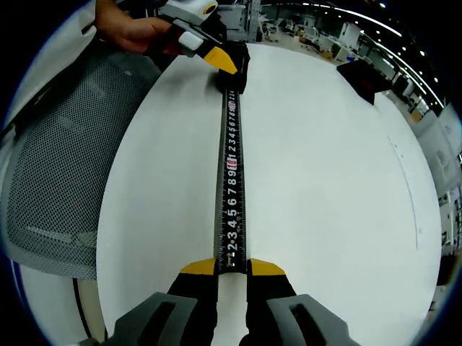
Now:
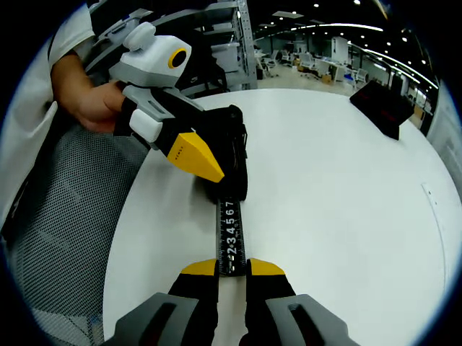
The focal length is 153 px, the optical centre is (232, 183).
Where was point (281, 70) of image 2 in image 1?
[282, 37]
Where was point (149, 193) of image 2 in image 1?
[168, 92]
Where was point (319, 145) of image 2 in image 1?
[299, 80]
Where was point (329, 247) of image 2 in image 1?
[302, 127]
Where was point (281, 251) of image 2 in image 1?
[268, 120]
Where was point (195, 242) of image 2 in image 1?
[208, 111]
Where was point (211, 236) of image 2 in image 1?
[220, 108]
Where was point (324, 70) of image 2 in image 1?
[327, 46]
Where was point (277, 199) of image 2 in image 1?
[266, 97]
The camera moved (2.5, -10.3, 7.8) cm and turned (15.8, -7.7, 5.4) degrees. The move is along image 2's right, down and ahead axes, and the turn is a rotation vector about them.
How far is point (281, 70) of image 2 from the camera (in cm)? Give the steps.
In image 1: (282, 37)
Lens distortion: too large to triangulate
Estimated depth ≈ 327.3 cm
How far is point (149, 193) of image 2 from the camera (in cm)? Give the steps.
In image 1: (168, 92)
Lens distortion: too large to triangulate
Estimated depth ≈ 20.2 cm
